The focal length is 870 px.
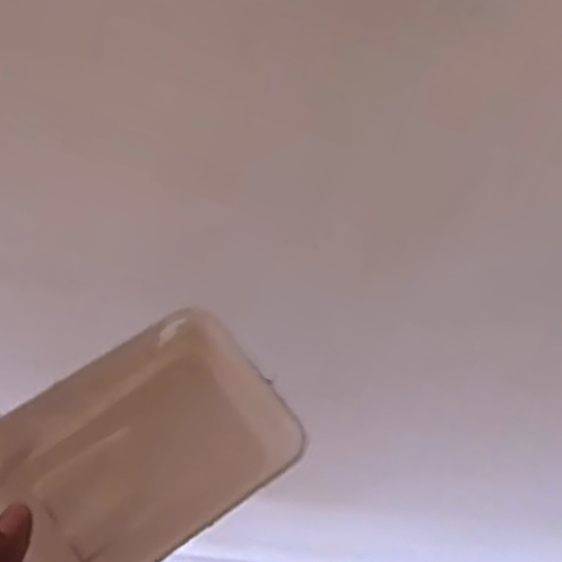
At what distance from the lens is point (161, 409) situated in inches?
20.13

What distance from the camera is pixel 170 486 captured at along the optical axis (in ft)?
1.631

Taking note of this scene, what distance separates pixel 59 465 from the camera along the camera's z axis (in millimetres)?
495

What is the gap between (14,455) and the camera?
1.570ft

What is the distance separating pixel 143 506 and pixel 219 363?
0.095 meters

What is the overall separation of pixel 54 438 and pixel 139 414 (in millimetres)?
52

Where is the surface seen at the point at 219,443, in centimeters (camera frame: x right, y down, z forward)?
(-3.5, 9.4, 49.4)

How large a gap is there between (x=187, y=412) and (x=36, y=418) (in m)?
0.089

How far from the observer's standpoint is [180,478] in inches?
19.64

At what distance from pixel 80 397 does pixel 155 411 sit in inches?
1.84

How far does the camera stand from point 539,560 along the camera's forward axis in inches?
60.67

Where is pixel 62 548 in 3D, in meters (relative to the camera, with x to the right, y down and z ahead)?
(-0.122, 0.150, 0.469)

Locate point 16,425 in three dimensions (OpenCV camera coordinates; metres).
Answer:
(-0.147, 0.080, 0.469)

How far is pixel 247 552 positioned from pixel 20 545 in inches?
52.27

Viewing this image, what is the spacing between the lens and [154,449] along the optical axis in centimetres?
50.4

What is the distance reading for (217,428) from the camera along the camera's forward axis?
50.1 cm

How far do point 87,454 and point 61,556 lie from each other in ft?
0.207

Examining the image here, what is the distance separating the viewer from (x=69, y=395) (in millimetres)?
484
